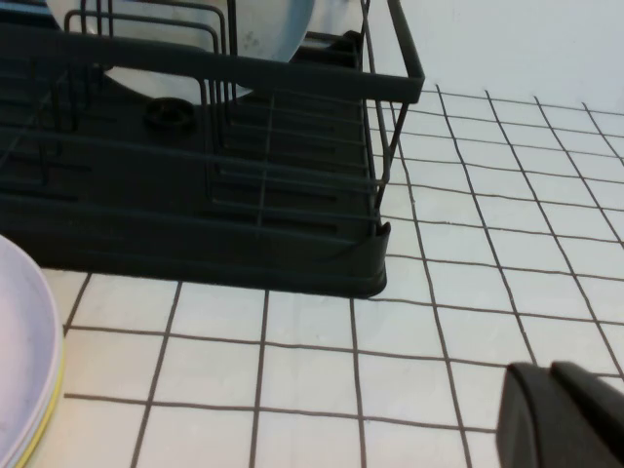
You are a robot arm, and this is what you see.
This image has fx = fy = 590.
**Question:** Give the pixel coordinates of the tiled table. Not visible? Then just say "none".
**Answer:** column 322, row 391

